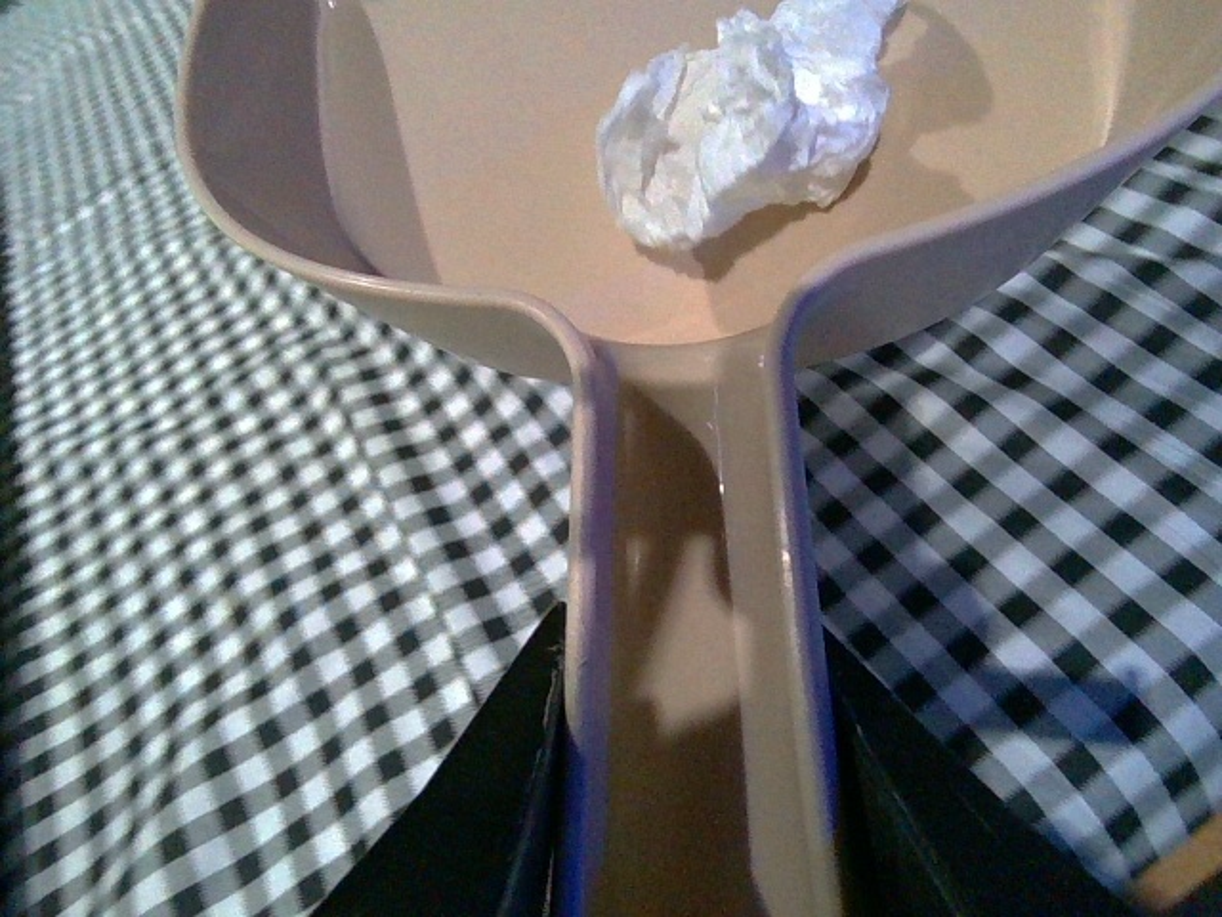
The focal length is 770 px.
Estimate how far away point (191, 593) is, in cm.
33.6
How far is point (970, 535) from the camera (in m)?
0.247
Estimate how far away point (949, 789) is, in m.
0.069
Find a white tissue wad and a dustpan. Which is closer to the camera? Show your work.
White tissue wad: at (745, 125), depth: about 16.1 cm
Dustpan: at (392, 148), depth: about 19.7 cm
Compare the depths: 16.1 < 19.7
Closer to the camera: white tissue wad
